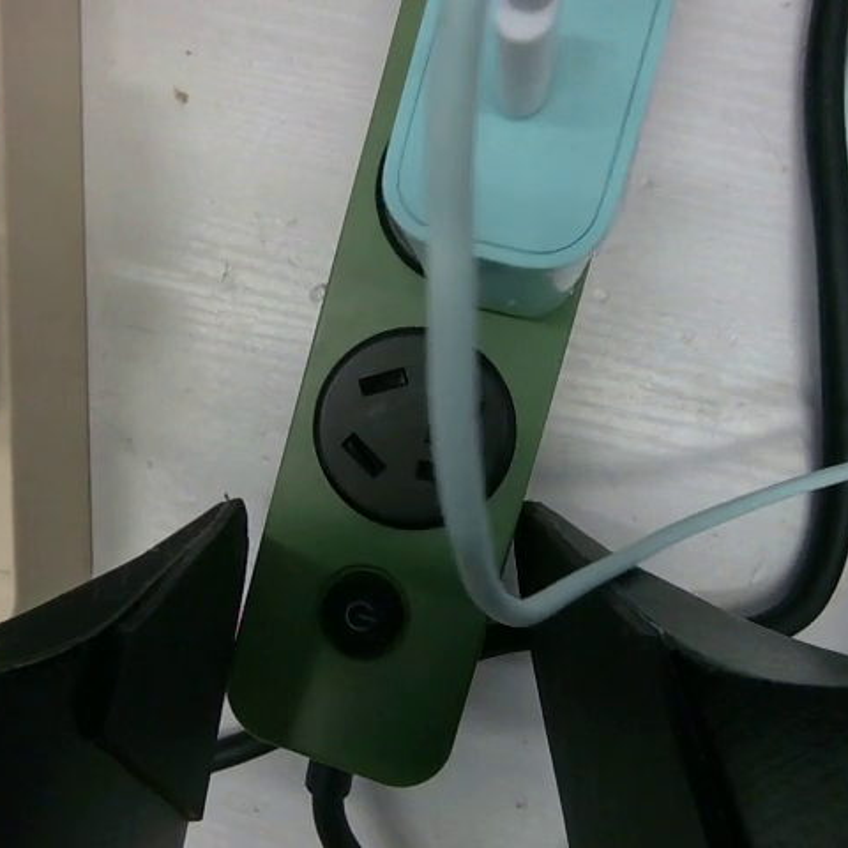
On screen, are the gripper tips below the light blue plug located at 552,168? Yes.
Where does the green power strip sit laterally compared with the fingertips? About 3mm to the left.
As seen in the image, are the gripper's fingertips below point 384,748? No.
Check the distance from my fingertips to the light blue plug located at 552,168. Approximately 84mm.
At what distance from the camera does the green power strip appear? Estimated at 128mm.
